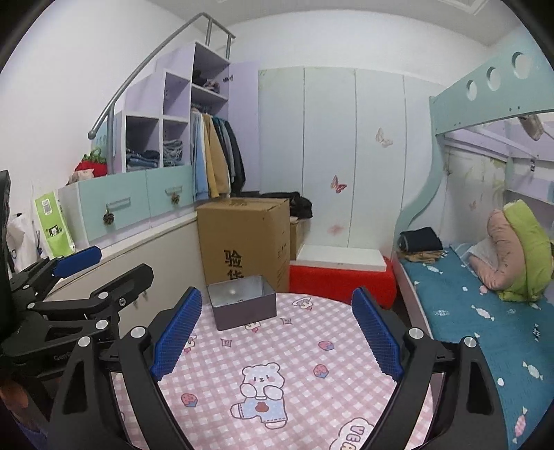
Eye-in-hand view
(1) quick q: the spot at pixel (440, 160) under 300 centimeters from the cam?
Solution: Yep.
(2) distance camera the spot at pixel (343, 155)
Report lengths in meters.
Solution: 1.480 meters.
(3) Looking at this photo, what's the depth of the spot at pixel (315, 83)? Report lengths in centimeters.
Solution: 135.1 centimeters.
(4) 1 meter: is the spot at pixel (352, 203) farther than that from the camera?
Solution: Yep.
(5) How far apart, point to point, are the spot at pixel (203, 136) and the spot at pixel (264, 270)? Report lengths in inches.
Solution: 34.4 inches.
